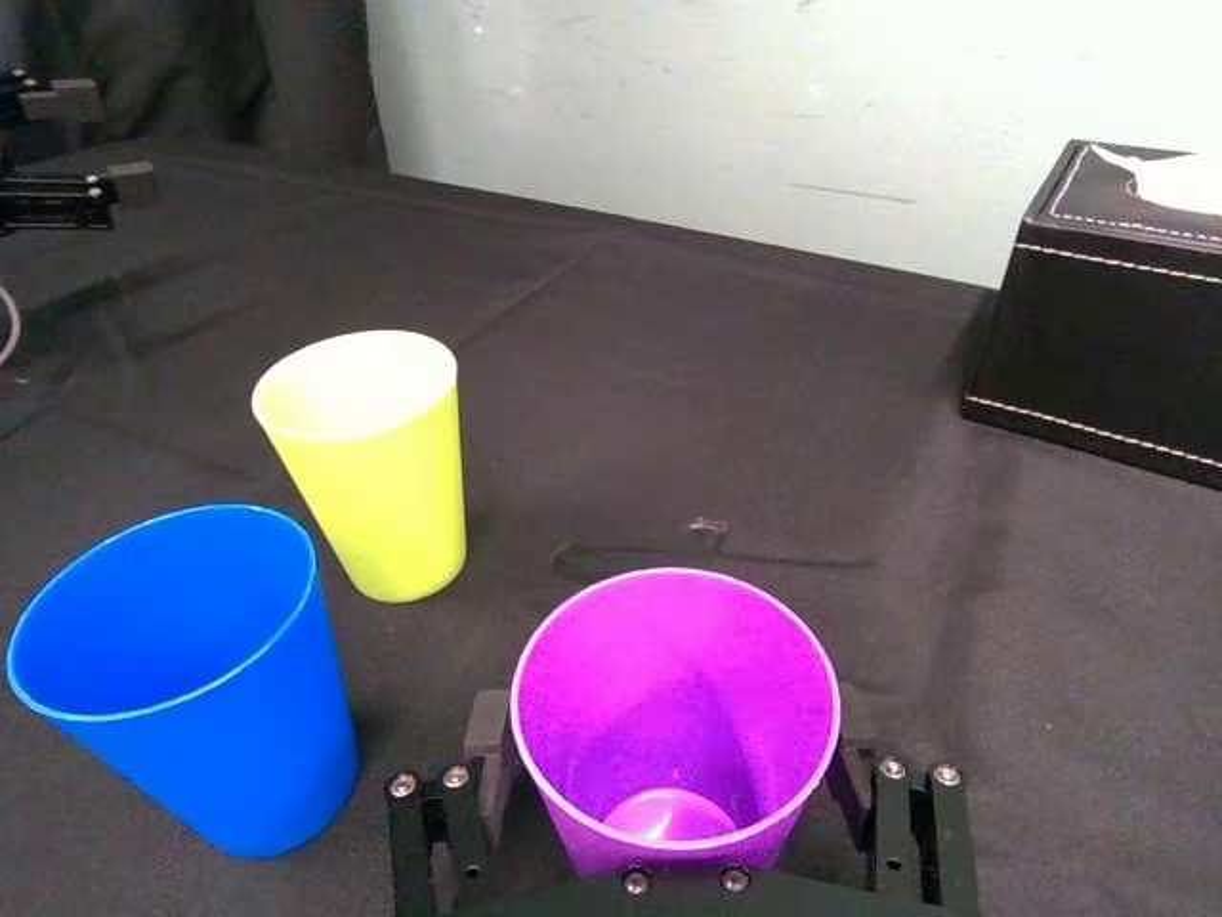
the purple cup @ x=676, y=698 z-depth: 184 mm
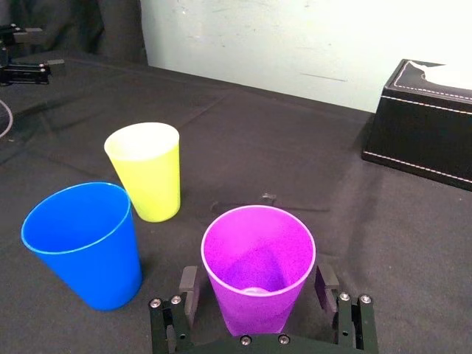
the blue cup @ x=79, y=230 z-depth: 220 mm
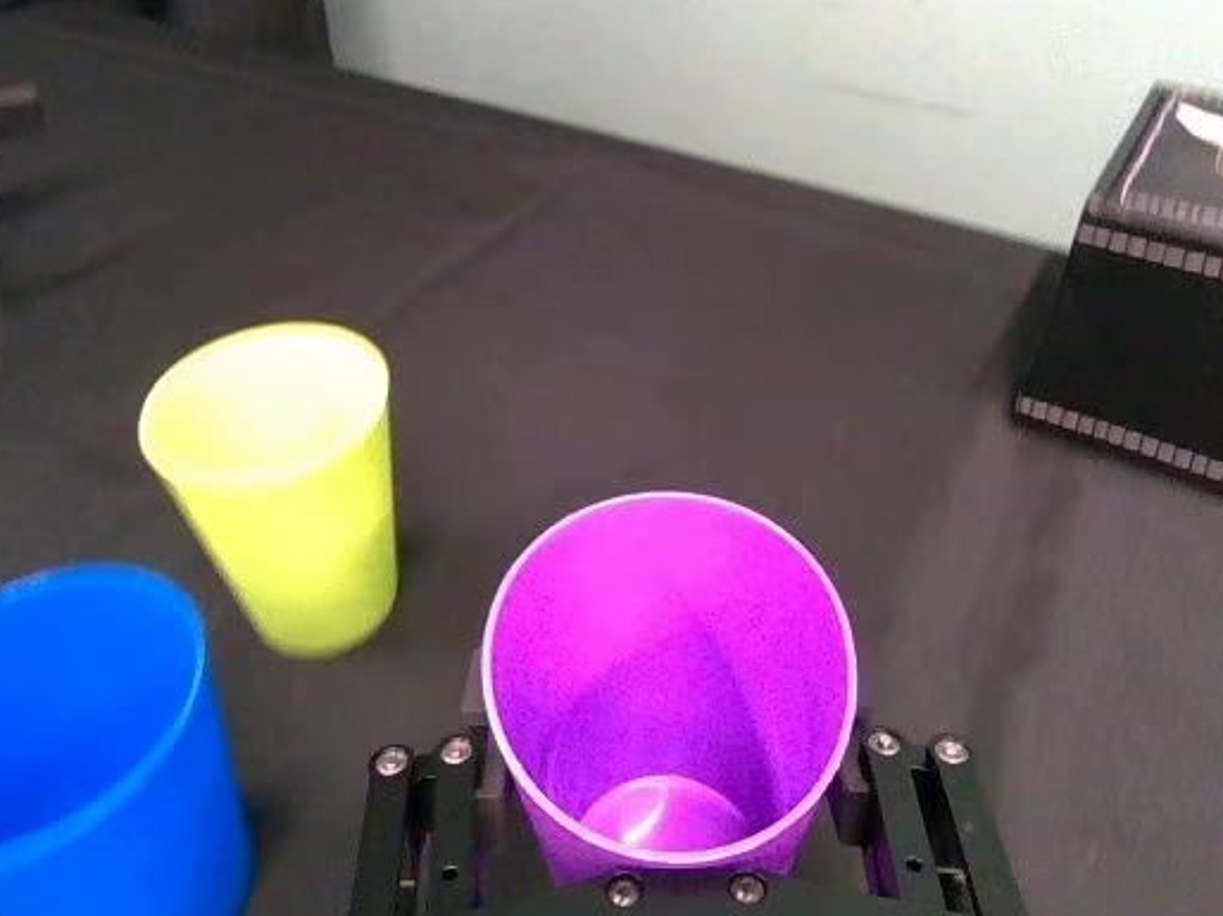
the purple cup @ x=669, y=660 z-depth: 185 mm
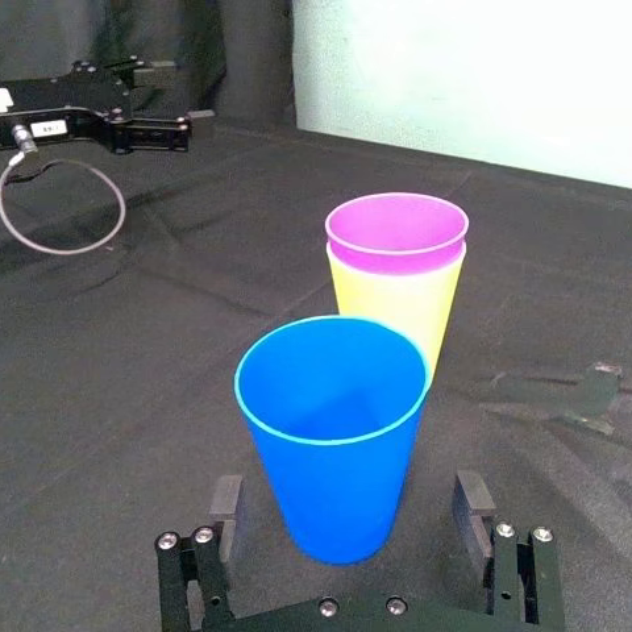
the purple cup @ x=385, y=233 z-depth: 268 mm
